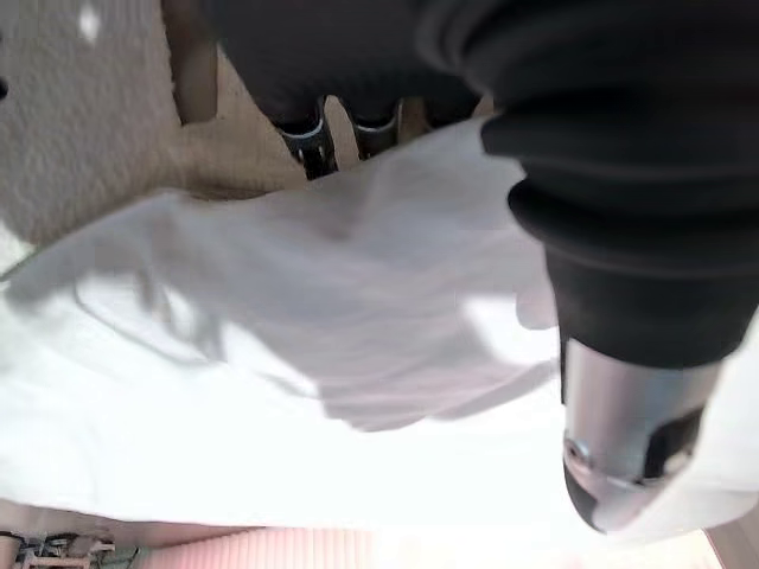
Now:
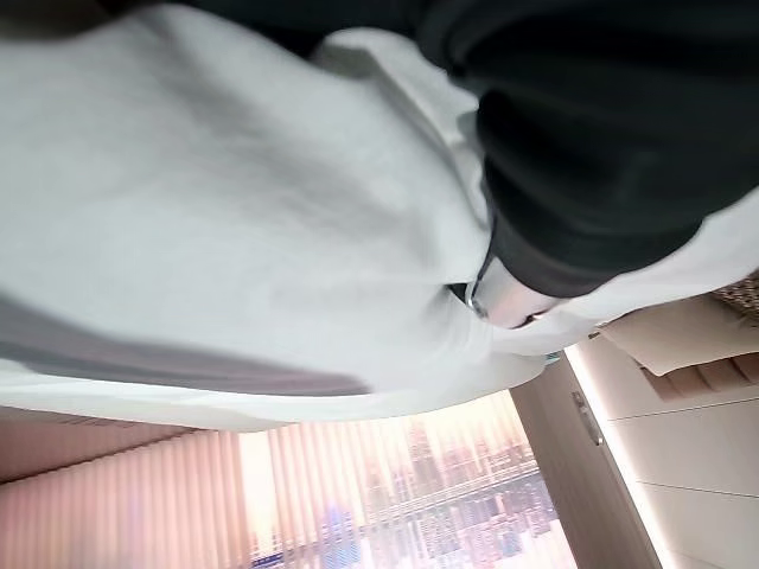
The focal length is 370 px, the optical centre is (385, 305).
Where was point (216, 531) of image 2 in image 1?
out of view
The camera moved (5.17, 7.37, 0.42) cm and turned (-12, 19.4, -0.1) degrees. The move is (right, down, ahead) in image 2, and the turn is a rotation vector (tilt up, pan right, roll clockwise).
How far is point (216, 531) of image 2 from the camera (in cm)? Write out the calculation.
Same point in image 1: out of view, so can't triangulate
Estimated depth ≈ 199.8 cm
